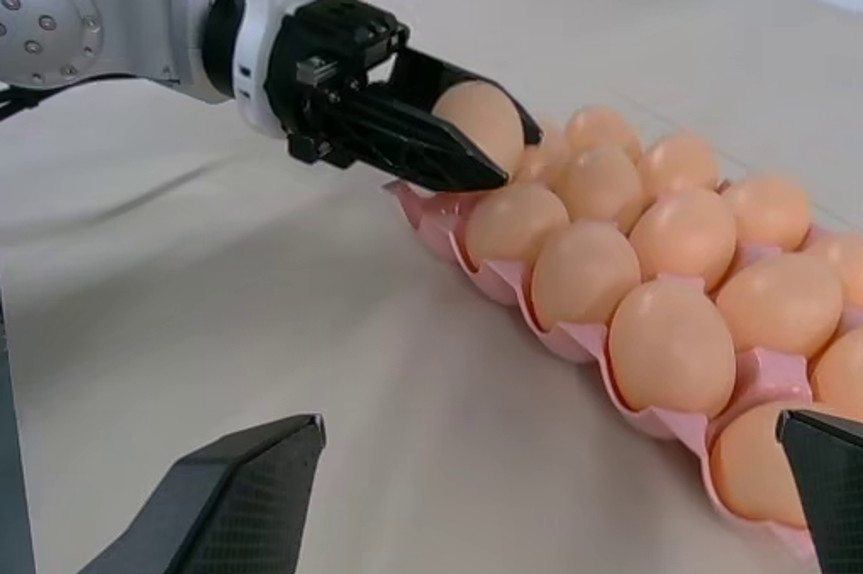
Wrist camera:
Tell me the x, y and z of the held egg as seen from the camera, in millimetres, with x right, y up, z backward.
(-16, 102, -261)
